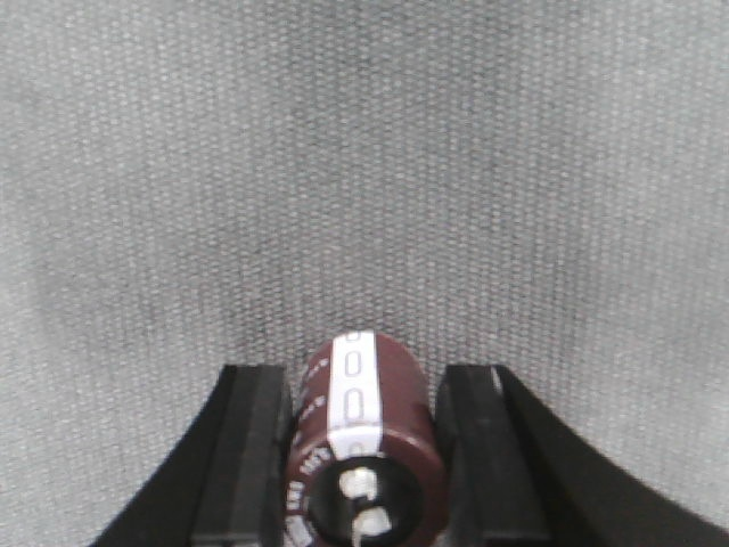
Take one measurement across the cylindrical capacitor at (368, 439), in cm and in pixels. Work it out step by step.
Physical size ≈ 2.3 cm
Opposite edges: (293, 439), (434, 439)
Size in pixels = 434 - 293 = 141 px
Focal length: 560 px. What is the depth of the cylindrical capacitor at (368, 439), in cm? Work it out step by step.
Depth = focal length * physical size / size in pixels = 560 * 2.3 / 141 = 9.1 cm
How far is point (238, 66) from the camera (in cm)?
11.8
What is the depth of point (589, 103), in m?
0.115
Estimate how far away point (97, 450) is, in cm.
13.7
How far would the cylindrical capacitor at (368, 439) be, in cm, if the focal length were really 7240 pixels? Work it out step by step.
Depth = focal length * physical size / size in pixels = 7240 * 2.3 / 141 = 118.1 cm
